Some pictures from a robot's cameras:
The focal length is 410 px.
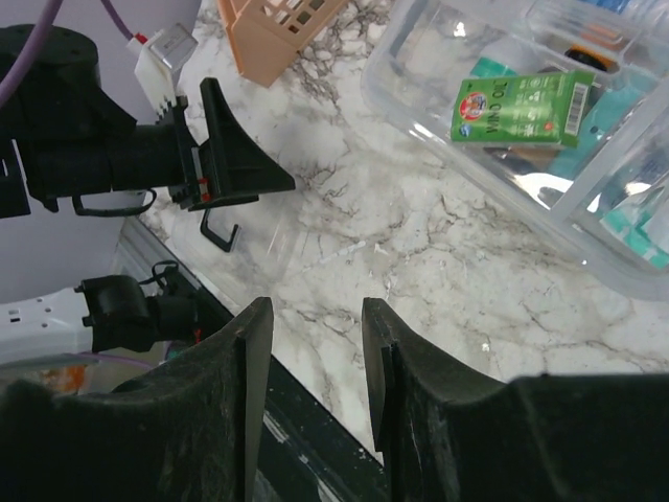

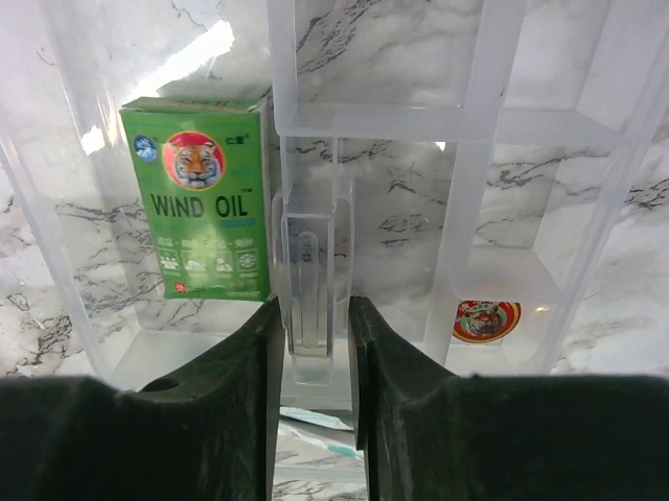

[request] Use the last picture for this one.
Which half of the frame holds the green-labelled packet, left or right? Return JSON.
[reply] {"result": "left"}
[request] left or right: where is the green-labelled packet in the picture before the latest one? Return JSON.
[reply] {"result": "right"}
